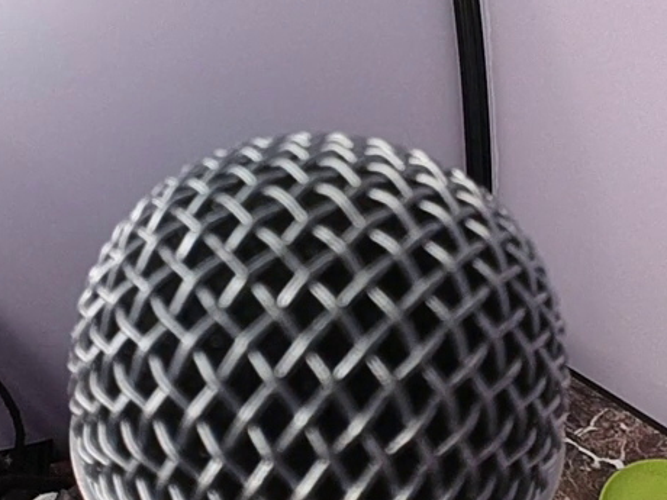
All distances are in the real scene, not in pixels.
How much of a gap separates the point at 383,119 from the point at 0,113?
50.0cm

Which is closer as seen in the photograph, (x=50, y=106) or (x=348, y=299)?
(x=348, y=299)

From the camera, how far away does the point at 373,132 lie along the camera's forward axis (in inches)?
26.83

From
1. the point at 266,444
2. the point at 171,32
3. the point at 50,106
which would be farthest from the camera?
the point at 171,32

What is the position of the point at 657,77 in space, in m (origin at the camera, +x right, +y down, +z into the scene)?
(0.357, -0.191, 0.445)

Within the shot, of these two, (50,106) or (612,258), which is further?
(612,258)

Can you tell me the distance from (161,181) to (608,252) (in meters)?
0.567

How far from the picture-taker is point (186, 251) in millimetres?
55

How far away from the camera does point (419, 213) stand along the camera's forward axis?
59 millimetres

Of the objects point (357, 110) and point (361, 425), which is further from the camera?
point (357, 110)

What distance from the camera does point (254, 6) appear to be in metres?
0.563

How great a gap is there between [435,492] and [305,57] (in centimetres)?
62.5

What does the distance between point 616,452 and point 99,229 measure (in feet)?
2.196

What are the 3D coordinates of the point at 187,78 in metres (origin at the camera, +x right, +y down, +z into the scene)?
(-0.173, -0.206, 0.555)

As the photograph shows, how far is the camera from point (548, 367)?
0.203 ft

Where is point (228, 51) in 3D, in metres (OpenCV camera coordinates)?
(-0.127, -0.244, 0.567)

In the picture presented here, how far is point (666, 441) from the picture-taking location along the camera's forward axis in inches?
18.57

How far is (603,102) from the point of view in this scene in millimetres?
523

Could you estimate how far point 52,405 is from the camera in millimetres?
580

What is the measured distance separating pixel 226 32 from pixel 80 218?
28.6 centimetres

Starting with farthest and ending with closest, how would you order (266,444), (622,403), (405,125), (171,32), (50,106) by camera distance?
(405,125), (622,403), (171,32), (50,106), (266,444)

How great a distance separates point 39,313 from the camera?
1.790 feet

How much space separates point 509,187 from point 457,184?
709 mm
